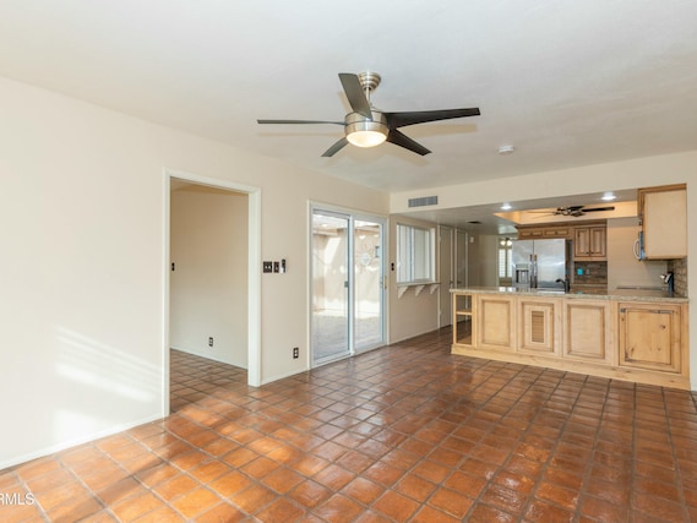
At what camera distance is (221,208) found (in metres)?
4.80

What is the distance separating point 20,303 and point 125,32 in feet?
5.88

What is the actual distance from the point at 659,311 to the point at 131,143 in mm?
5323

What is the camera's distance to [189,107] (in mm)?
2780

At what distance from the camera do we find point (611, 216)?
6688 millimetres

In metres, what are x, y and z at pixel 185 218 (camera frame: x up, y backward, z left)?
(0.60, -5.24, 2.28)

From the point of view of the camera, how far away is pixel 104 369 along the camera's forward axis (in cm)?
276

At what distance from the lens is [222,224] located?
189 inches

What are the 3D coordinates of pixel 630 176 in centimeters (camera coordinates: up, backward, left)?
(92, -422, -306)

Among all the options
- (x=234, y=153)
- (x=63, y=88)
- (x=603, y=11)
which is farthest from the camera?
(x=234, y=153)

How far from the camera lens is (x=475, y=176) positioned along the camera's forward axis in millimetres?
4928

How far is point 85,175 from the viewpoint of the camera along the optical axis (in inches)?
105

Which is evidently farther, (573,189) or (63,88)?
(573,189)

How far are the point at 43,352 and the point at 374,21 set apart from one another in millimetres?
2849

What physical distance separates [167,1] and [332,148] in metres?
1.27

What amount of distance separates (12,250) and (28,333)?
0.54 metres

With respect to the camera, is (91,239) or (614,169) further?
(614,169)

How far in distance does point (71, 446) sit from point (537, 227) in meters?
7.84

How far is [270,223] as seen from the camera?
404 centimetres

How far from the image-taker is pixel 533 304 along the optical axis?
4842 mm

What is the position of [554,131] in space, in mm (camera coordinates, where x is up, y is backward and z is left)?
(1118, -3322, -1767)

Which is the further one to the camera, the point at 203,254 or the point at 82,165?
the point at 203,254

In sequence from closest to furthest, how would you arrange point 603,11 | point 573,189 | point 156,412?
1. point 603,11
2. point 156,412
3. point 573,189
